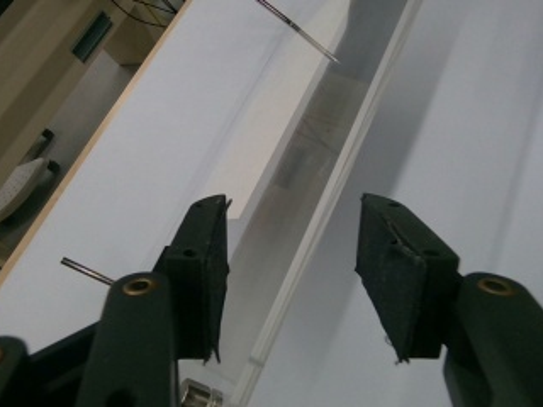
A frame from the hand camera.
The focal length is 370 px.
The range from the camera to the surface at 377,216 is 9 centimeters.
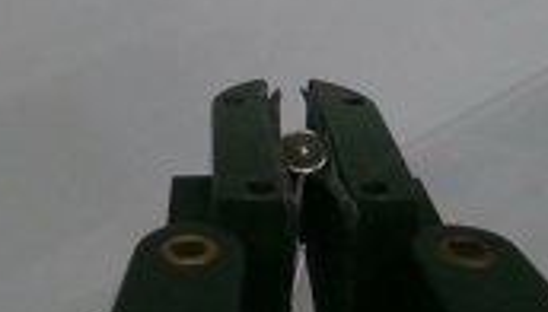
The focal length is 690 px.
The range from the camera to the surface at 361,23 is 17 centimeters.
